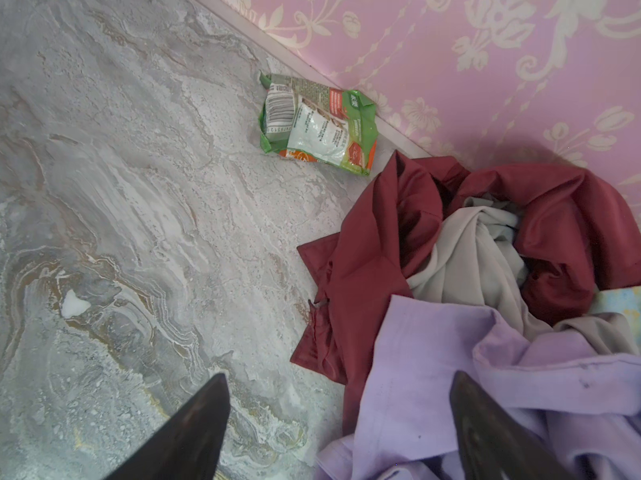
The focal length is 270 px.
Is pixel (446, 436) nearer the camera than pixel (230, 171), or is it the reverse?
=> Looks like pixel (446, 436).
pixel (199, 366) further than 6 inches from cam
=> Yes.
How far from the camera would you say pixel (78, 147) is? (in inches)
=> About 10.5 inches from the camera.
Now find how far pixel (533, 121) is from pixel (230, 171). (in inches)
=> I'd say 12.2 inches.
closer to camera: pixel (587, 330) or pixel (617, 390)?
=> Pixel (617, 390) is the nearer one.
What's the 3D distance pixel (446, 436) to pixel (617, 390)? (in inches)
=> Around 4.3 inches.
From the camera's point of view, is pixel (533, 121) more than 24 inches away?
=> No.
